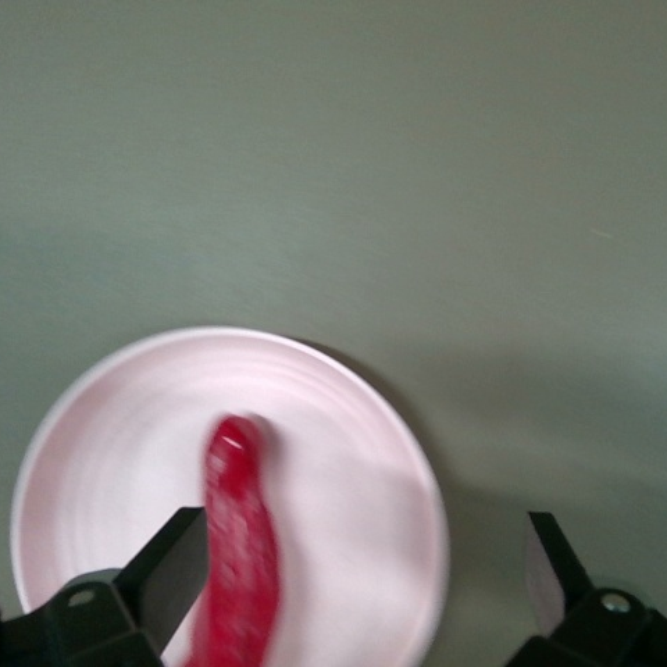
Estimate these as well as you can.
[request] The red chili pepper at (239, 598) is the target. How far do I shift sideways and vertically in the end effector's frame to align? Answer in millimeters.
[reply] 60 millimeters left, then 57 millimeters down
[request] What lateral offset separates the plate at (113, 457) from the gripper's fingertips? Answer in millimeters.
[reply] 130 millimeters left
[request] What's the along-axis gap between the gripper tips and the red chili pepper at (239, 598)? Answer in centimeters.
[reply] 6.5 centimeters
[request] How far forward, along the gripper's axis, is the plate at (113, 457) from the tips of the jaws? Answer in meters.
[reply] 0.096 meters
